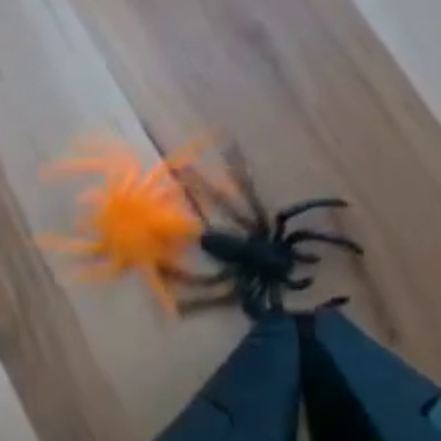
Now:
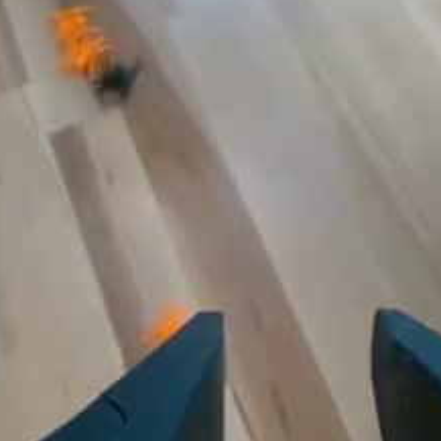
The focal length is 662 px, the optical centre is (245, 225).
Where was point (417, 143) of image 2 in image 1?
out of view
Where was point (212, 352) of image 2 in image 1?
on the gripper
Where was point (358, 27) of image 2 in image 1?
out of view
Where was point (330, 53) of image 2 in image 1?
out of view
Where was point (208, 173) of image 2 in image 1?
out of view
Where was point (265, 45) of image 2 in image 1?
out of view
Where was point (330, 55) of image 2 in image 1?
out of view
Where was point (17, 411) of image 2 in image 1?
out of view
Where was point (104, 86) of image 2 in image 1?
out of view
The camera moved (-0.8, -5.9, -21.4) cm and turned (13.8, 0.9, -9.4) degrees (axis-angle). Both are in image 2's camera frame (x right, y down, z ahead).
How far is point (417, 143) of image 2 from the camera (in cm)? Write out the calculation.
In image 1: out of view, so can't triangulate
Depth: about 35.6 cm
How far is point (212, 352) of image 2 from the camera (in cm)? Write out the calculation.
In image 1: it moves with the camera, so can't triangulate
Depth: about 8.8 cm
